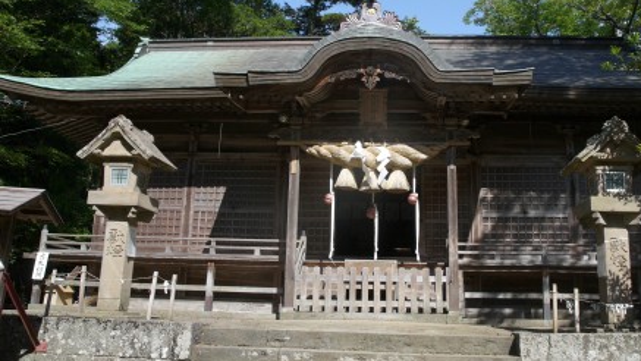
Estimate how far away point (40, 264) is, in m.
7.066
